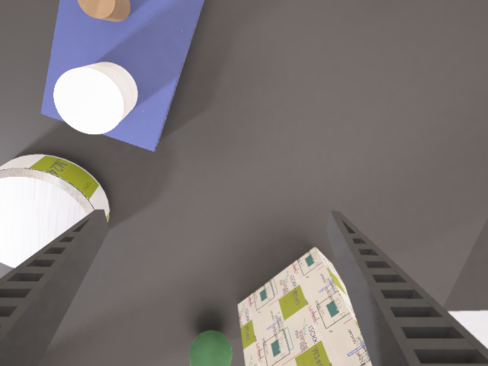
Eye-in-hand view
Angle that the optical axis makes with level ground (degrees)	64
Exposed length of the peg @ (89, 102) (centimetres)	3.8
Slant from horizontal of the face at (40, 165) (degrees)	90
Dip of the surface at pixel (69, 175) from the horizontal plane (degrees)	90
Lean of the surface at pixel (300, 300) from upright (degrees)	0
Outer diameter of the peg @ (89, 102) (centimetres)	3.3
